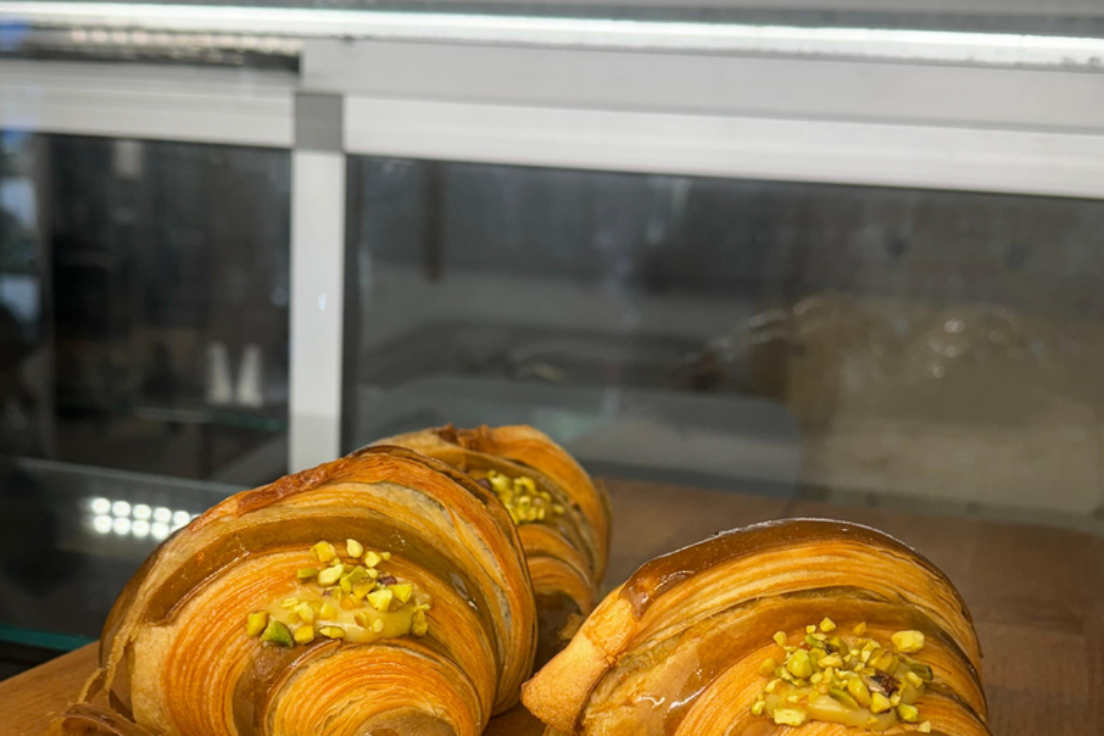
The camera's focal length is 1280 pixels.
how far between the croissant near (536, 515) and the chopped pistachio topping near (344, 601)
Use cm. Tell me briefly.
About 11.0 centimetres apart.
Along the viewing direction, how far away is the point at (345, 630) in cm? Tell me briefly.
Close to 40.3 centimetres.
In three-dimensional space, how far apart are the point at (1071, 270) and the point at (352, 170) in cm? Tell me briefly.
About 35.8 centimetres, straight-line.
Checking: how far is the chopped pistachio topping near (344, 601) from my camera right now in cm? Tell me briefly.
I'd estimate 40.4 centimetres.
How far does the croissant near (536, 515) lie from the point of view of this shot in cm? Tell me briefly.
It's roughly 49.5 centimetres from the lens.
